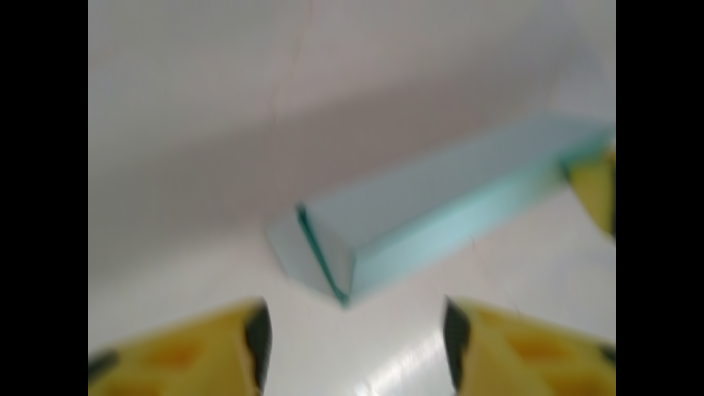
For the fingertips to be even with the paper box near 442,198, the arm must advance 5.5 cm.
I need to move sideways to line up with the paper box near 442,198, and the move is 3.6 cm right.
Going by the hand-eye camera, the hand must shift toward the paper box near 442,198 up.
